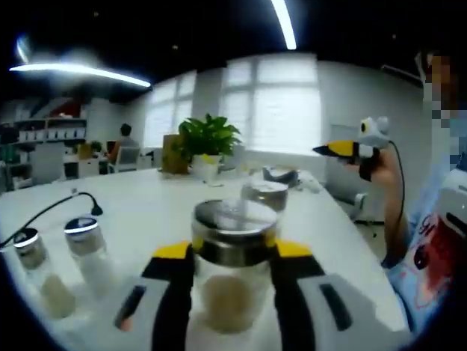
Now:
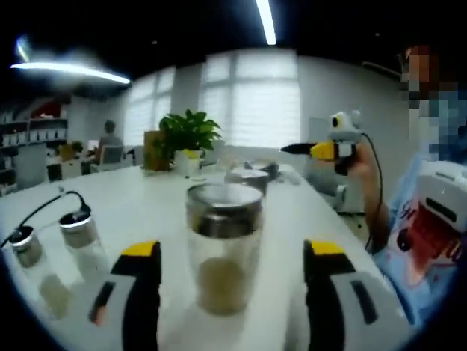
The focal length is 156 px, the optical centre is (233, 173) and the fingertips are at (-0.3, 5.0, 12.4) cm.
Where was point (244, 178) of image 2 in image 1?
[261, 192]
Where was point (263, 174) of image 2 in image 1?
[280, 188]
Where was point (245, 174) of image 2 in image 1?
[262, 187]
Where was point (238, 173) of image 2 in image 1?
[256, 185]
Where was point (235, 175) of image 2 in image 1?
[252, 189]
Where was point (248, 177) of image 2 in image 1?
[265, 191]
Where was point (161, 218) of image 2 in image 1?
[175, 224]
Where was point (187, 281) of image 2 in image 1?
[195, 294]
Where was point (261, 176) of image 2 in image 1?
[278, 190]
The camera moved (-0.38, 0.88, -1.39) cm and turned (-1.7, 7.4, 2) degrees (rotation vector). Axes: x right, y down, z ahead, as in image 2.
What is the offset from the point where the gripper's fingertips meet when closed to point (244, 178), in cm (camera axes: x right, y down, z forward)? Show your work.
In image 1: (261, 192)
Lens distortion: small
Corrected for the turn = (261, 192) rotated by (1.7, -7.4, -2) degrees = (241, 186)
Parallax in y = 186 - 178 = 8 px, too small to triangulate
Depth ≈ 17.8 cm
Right of the camera = (x - centre x) × depth / focal length = (244 - 233) × 17.8 / 156 = 1.3 cm
Down from the camera = (y - centre y) × depth / focal length = (178 - 173) × 17.8 / 156 = 0.6 cm
From the fingertips = (right, down, depth) - fingertips = (1.3, 0.6, 17.8) - (-0.3, 5.0, 12.4) = (1.6, -4.4, 5.4) cm
Between the fingers? no
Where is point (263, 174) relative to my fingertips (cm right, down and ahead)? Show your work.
In image 1: (280, 188)
Lens distortion: small
Corrected for the turn = (280, 188) rotated by (1.7, -7.4, -2) degrees = (259, 182)
Parallax in y = 182 - 174 = 8 px, too small to triangulate
Depth ≈ 19.2 cm
Right of the camera = (x - centre x) × depth / focal length = (263 - 233) × 19.2 / 156 = 3.7 cm
Down from the camera = (y - centre y) × depth / focal length = (174 - 173) × 19.2 / 156 = 0.1 cm
From the fingertips = (right, down, depth) - fingertips = (3.7, 0.1, 19.2) - (-0.3, 5.0, 12.4) = (4.0, -4.9, 6.8) cm
Between the fingers? no
